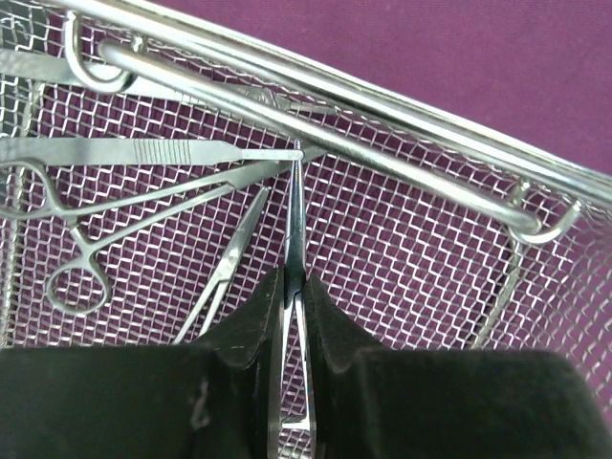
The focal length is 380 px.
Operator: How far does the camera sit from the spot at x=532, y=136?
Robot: 0.142 m
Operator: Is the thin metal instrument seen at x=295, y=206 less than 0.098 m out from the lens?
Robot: No
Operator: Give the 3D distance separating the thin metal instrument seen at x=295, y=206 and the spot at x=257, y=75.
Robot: 0.069 m
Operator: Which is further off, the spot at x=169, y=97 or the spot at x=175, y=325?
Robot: The spot at x=175, y=325
